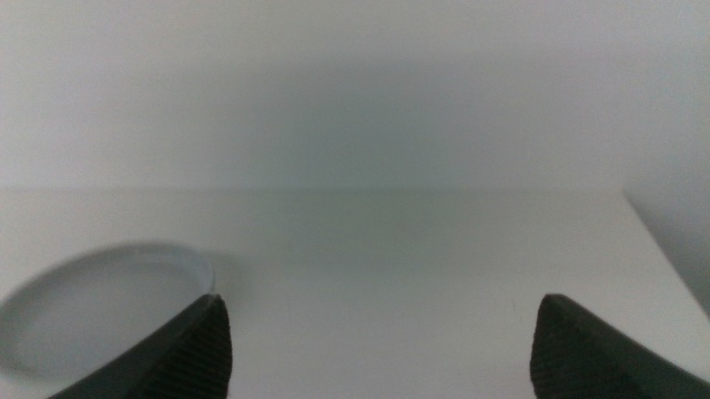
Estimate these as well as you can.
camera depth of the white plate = 444 mm
